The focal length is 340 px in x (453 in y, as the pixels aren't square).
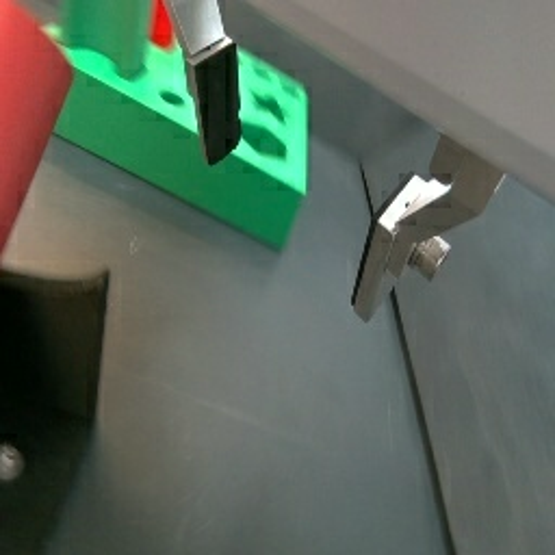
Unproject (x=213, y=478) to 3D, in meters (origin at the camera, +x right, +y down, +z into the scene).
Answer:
(-0.030, 0.078, 0.174)

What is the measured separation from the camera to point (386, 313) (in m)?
0.323

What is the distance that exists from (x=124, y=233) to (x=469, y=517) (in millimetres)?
267

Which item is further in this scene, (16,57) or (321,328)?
(321,328)

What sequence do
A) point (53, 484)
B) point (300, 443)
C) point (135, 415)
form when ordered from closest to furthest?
1. point (53, 484)
2. point (135, 415)
3. point (300, 443)

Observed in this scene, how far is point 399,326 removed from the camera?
319 millimetres

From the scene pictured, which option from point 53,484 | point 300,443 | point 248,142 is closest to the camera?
point 53,484

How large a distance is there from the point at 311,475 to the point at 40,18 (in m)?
0.466

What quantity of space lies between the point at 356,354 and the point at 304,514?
0.116 meters

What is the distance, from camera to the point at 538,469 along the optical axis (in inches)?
7.84

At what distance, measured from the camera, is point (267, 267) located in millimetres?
292

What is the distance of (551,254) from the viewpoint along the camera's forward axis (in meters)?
0.274

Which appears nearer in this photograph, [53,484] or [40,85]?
[40,85]

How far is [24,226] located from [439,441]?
298 millimetres

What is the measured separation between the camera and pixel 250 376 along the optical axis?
0.220 meters

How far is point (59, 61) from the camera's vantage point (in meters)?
0.120

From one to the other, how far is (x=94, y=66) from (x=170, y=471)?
237mm

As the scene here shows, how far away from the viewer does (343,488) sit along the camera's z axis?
0.200m

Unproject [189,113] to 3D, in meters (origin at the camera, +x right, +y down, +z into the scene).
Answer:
(-0.068, -0.103, 0.281)

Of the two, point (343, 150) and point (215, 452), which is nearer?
point (215, 452)

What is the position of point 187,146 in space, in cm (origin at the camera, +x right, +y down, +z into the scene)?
(-6.8, -8.0, 27.4)

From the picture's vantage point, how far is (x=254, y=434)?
0.197 meters

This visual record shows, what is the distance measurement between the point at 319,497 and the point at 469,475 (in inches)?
4.04
